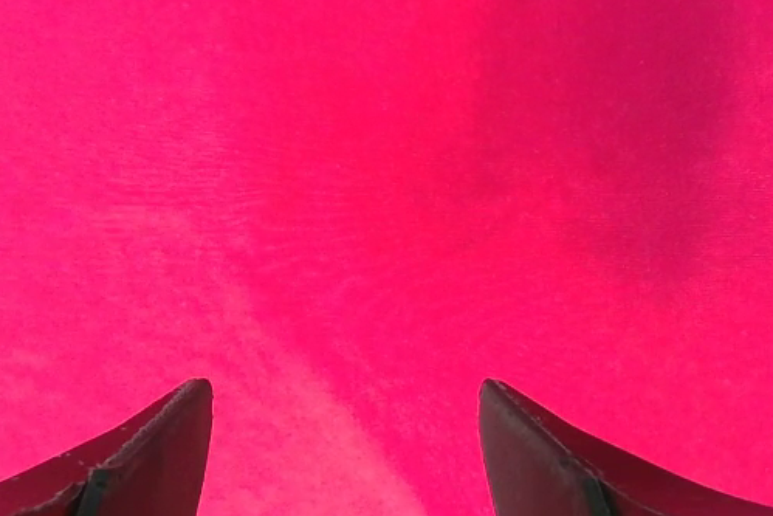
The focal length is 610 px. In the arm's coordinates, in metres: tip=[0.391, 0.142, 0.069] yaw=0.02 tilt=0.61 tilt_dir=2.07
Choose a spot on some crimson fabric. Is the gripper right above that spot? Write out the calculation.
Crimson fabric: pixel (341, 177)
Where the gripper would land: (397, 320)
Offset right in the picture ≈ -0.018 m
Offset up in the picture ≈ 0.046 m
Picture right, in the arm's axes = (cos(yaw), sin(yaw)) = (cos(0.02), sin(0.02)) = (1.000, 0.020)
Picture up, in the arm's axes = (-sin(yaw), cos(yaw)) = (-0.020, 1.000)
Move = offset right * picture right + offset up * picture up = -0.018 * (1.000, 0.020) + 0.046 * (-0.020, 1.000) = (-0.019, 0.046) m
New position = tip + move = (0.391, 0.142) + (-0.019, 0.046) = (0.372, 0.188) m
Distance to move = sqrt((-0.019)^2 + 0.046^2) = 0.050 m
Lined up (within 0.02 m)? 0.050 >= 0.02, so no
